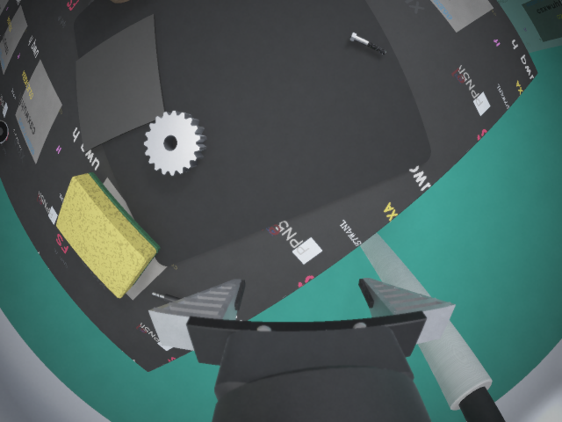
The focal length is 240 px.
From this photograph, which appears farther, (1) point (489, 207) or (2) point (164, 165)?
(1) point (489, 207)

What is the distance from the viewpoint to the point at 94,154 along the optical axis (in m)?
0.17

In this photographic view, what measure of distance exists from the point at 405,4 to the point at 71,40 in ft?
1.04

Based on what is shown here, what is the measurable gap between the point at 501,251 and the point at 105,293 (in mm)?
1693

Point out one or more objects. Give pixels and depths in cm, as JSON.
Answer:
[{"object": "plug", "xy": [166, 297], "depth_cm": 19.5}, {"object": "bolt", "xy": [366, 43], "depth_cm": 13.0}, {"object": "tile", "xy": [119, 84], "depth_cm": 14.5}, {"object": "gear", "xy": [164, 142], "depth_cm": 14.8}, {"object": "sponge", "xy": [104, 234], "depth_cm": 15.3}]

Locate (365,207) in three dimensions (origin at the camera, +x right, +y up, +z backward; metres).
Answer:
(0.063, 0.003, -0.170)

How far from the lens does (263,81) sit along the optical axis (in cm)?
14.6

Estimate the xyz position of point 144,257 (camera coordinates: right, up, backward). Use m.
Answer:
(-0.104, -0.035, -0.160)

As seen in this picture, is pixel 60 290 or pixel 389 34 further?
pixel 60 290

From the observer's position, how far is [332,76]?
143 mm

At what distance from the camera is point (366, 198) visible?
0.551 ft

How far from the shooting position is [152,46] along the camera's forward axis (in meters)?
0.14

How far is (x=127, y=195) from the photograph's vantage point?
17.3cm

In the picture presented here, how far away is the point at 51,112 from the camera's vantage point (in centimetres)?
15.4

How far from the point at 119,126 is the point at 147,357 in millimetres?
273

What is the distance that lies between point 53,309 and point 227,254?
7.869 ft

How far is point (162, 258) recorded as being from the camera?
187mm
